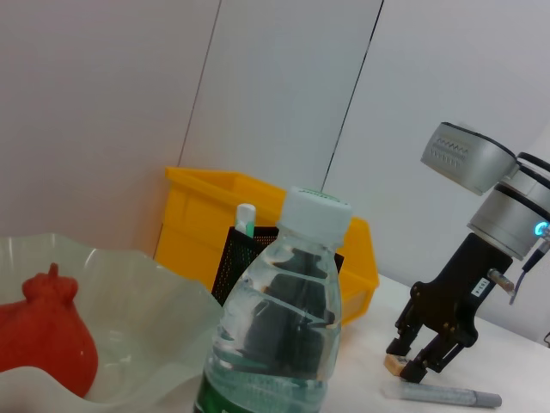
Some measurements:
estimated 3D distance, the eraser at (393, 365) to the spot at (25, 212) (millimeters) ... 362
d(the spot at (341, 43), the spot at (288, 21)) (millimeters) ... 170
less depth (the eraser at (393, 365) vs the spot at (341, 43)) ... eraser at (393, 365)
